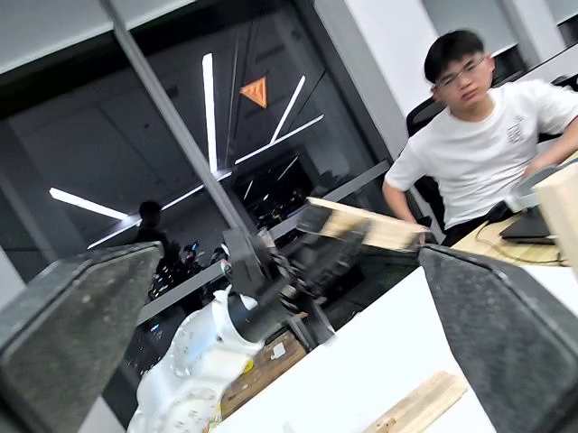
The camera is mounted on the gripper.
depth offset the spot at 198,348 relative to the spot at 557,362	0.20m
the spot at 261,259 camera range	0.25m
front-most of the spot at 565,137, the spot at 190,384	the spot at 190,384
camera range to the spot at 546,154	0.87m
range to the spot at 506,143	0.99m
real distance the spot at 506,143 to the spot at 565,137	0.16m
